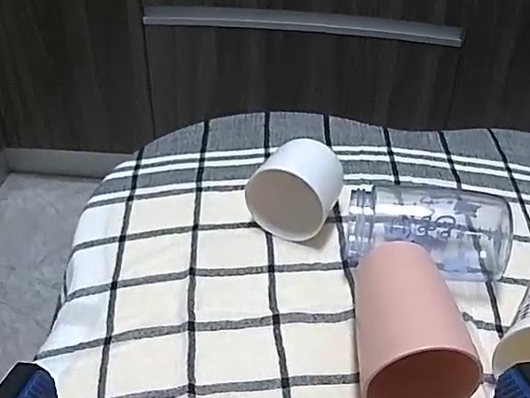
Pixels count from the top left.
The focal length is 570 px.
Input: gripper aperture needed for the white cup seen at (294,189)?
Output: 2.5 inches
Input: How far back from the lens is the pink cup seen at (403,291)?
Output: 13.8 inches
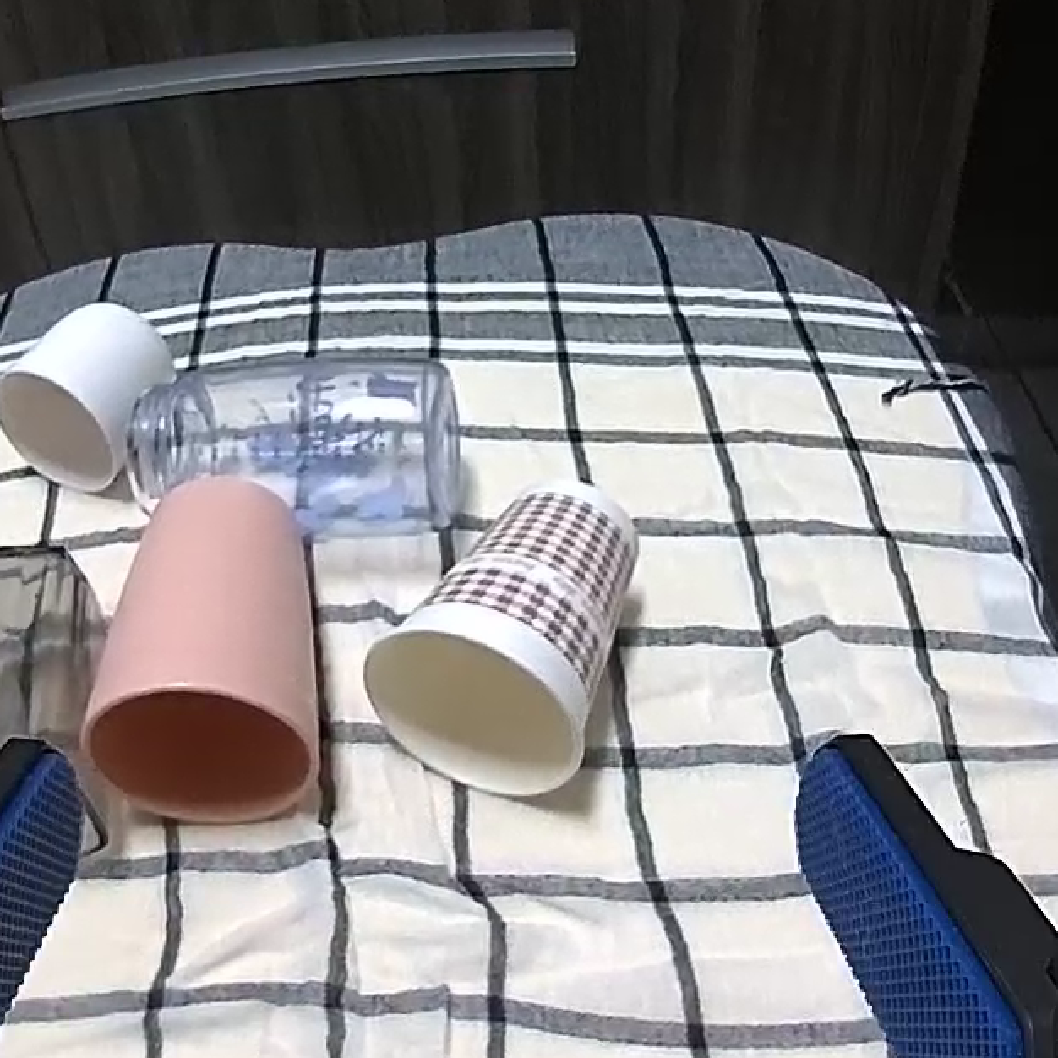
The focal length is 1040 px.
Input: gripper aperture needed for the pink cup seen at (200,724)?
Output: 2.7 inches
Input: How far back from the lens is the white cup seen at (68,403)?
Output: 16.5 inches
